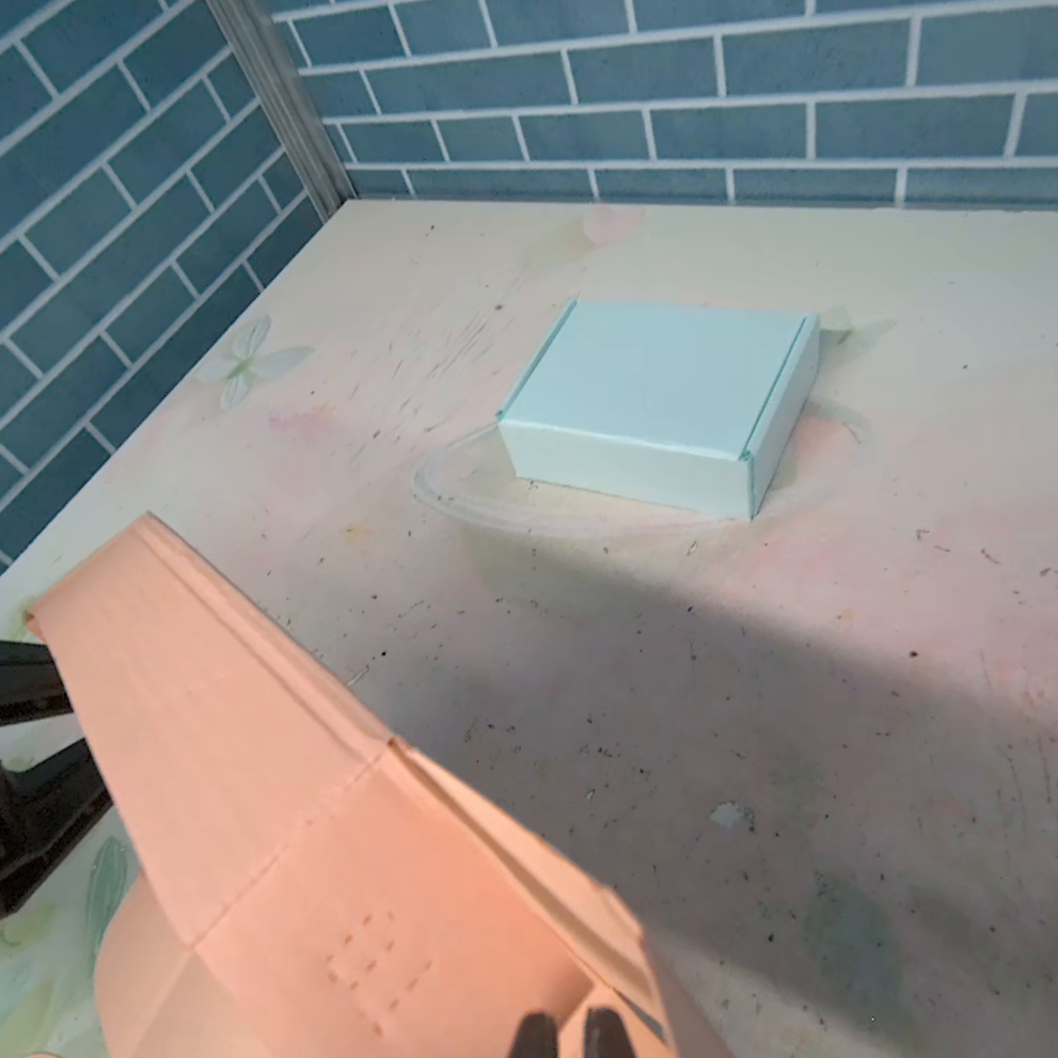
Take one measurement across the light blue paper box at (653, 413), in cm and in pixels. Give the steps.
Actual size: about 11.0 cm
Endpoints: (637, 499), (674, 306)
Apparent size = sqrt((674 - 637)^2 + (499 - 306)^2) = 197 px
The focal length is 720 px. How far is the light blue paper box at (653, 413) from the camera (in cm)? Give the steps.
Distance = focal length * actual size / apparent size = 720 * 11.0 / 197 = 40.2 cm
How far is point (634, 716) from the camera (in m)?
0.342
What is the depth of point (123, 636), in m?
0.164
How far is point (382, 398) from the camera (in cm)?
53.5
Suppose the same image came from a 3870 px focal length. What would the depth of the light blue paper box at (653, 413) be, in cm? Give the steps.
Distance = focal length * actual size / apparent size = 3870 * 11.0 / 197 = 216.1 cm
